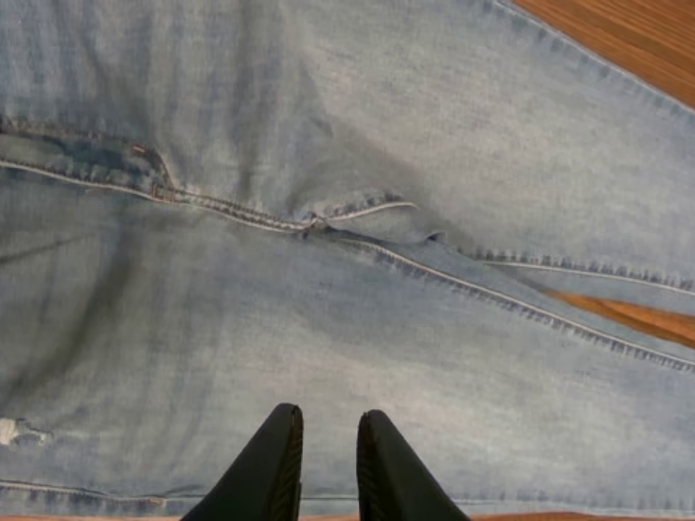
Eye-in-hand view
distance from camera to the point at (97, 75):
27.5 cm
depth of the point at (617, 154):
38.8 cm
the point at (649, 35) z distance from camera:
38.2 cm
